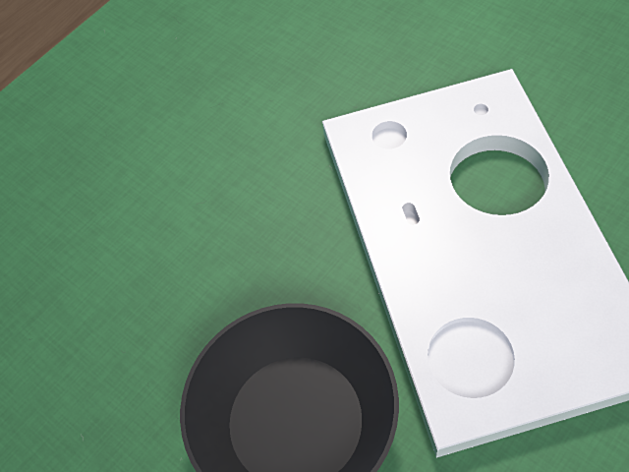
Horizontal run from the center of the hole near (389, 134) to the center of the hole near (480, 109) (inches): 1.8
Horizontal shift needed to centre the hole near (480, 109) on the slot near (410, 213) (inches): 2.6
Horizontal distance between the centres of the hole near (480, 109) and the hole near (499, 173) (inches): 1.5
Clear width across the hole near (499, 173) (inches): 1.7
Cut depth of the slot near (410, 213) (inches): 0.3
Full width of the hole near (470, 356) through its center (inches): 1.3
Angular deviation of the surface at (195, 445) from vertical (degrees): 27
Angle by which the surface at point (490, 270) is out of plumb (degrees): 90
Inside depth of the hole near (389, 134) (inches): 0.2
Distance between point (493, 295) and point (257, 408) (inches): 4.2
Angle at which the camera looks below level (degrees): 59
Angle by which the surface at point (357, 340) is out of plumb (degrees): 28
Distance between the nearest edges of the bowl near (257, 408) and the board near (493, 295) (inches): 0.6
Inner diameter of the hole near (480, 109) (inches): 0.3
